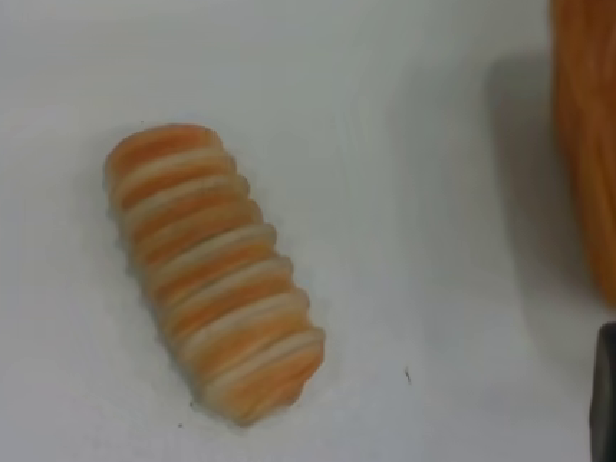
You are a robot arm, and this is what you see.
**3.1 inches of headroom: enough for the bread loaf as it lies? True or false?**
true

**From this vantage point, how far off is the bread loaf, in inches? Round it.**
15 inches

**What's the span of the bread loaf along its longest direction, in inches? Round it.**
6 inches

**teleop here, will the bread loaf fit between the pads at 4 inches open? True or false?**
true

